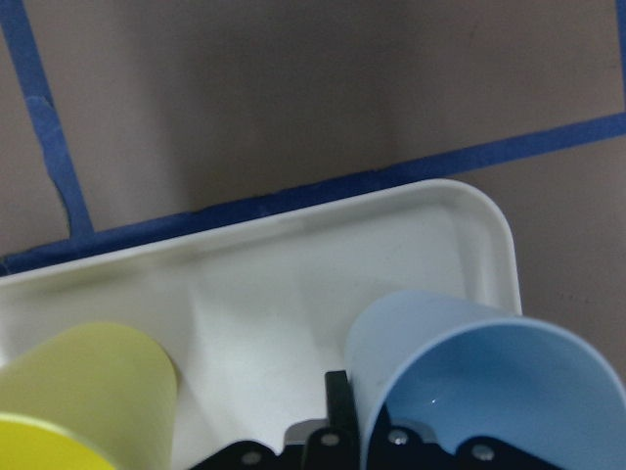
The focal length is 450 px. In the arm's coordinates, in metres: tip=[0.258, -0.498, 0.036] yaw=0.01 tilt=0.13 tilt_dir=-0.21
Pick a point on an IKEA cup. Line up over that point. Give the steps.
IKEA cup: at (466, 369)
Where the gripper would land: (332, 353)
Error right in the image ≈ 0.053 m
Error up in the image ≈ -0.004 m
Image right, in the arm's axes = (cos(yaw), sin(yaw)) = (cos(0.01), sin(0.01)) = (1.000, 0.010)
Image up, in the arm's axes = (-sin(yaw), cos(yaw)) = (-0.010, 1.000)
Move = error right * image right + error up * image up = 0.053 * (1.000, 0.010) + (-0.004) * (-0.010, 1.000) = (0.053, -0.003) m
Goal = tip + move = (0.258, -0.498) + (0.053, -0.003) = (0.311, -0.501) m
Length of the move = sqrt(0.053^2 + (-0.003)^2) = 0.053 m
Already lined up (within 0.02 m)? 0.053 >= 0.02, so no
